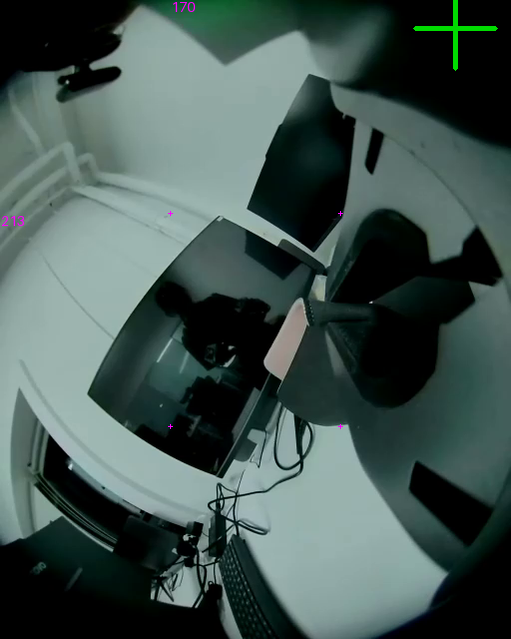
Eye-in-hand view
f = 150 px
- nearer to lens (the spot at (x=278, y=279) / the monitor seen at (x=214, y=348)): the monitor seen at (x=214, y=348)
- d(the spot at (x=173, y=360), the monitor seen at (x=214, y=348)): 9 cm
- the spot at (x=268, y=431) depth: 38 cm
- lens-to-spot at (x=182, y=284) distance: 34 cm
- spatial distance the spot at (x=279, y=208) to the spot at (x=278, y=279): 30 cm
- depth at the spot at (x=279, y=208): 48 cm
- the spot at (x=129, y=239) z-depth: 57 cm
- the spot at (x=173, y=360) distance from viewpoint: 29 cm
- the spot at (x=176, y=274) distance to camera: 34 cm
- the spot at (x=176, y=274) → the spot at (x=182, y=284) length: 3 cm
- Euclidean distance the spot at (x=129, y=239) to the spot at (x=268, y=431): 100 cm
